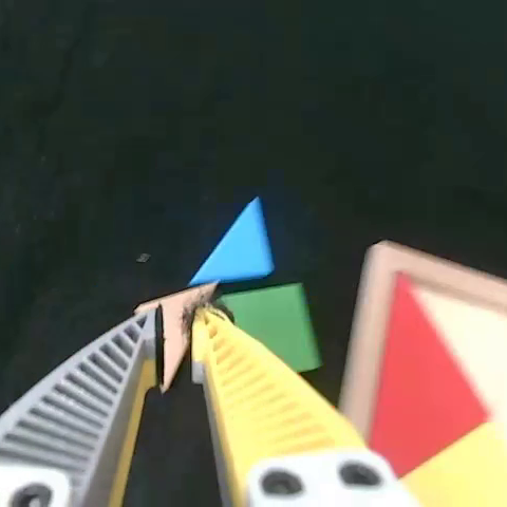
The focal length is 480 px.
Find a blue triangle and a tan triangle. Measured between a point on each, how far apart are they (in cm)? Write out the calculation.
Blue triangle: at (237, 250), depth ~ 20.0 cm
Tan triangle: at (172, 340), depth ~ 18.9 cm
Difference in the image plane ~ 4.4 cm
Depth difference = 20.0 - 18.9 = 1.1 cm
Total distance = sqrt(difference in the image plane**2 + depth difference**2) = sqrt(4.4**2 + 1.1**2) = 4.5 cm
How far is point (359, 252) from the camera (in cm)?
21.4
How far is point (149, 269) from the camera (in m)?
0.20
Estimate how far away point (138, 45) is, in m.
0.23
